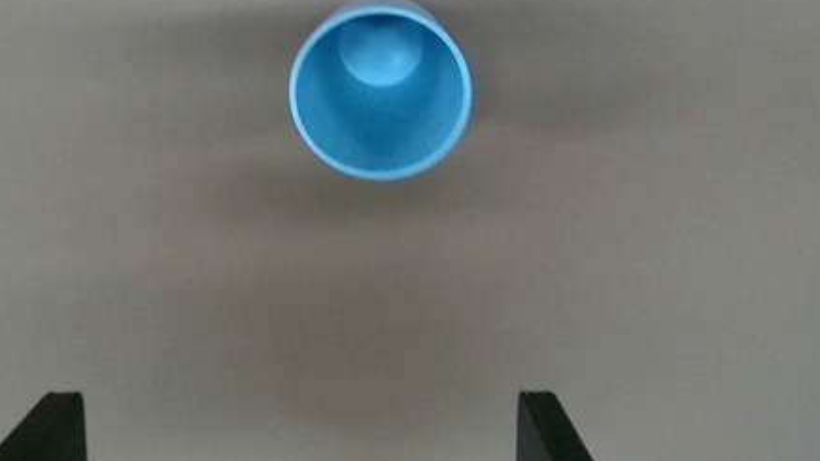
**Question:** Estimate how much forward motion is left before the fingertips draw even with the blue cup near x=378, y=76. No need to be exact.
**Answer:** Roughly 10 in.

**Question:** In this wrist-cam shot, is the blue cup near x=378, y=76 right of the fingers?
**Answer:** Yes.

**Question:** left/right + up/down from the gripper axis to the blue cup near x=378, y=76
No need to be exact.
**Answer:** 1 in right, then 3 in up.

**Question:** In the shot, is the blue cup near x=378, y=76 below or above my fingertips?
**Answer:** Above.

